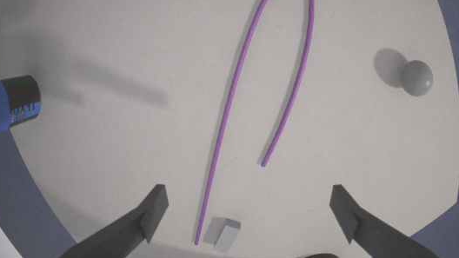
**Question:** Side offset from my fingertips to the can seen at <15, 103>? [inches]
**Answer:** 12.9 to the left

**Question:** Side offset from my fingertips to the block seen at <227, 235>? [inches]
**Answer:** 1.2 to the left

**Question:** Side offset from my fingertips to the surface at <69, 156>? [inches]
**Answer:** 11.0 to the left

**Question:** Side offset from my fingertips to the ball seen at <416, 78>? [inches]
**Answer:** 7.1 to the right

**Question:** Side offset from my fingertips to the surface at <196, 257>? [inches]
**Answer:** 3.4 to the left

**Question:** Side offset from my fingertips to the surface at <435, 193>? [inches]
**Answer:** 12.6 to the right

